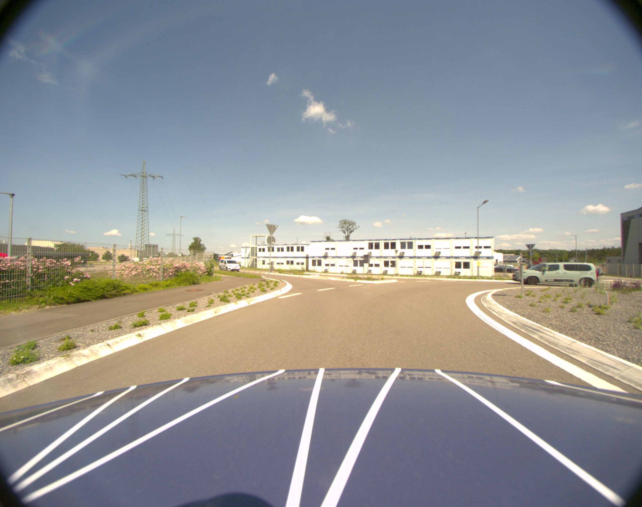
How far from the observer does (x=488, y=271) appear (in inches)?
1195

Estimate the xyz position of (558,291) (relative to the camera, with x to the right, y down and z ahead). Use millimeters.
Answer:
(11319, 1718, 10815)

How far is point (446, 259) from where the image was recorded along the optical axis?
3220cm

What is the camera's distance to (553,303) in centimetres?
699

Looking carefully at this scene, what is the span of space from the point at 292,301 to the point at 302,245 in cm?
3924

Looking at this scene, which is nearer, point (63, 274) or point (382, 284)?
point (63, 274)

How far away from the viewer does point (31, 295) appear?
22.0 feet

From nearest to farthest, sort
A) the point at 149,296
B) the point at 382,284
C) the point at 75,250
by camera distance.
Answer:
1. the point at 75,250
2. the point at 149,296
3. the point at 382,284

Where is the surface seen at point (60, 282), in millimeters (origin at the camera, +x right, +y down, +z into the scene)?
(-8552, 872, 7375)

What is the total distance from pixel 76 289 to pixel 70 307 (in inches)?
35.1

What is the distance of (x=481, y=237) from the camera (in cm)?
3065

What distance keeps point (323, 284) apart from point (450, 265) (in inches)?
957

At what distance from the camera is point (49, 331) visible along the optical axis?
4.91 m

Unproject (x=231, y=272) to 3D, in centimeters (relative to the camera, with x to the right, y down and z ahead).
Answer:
(-1036, 190, 2582)

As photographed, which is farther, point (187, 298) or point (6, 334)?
point (187, 298)

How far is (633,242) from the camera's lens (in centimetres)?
5098

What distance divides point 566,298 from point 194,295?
1441cm

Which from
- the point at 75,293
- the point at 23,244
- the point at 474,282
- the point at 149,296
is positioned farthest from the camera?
the point at 474,282

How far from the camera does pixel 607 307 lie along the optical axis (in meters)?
5.55

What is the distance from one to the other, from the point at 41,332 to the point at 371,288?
12387mm

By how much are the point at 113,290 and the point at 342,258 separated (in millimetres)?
31610

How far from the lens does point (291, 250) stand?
49.0 metres

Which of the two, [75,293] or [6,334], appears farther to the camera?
[75,293]
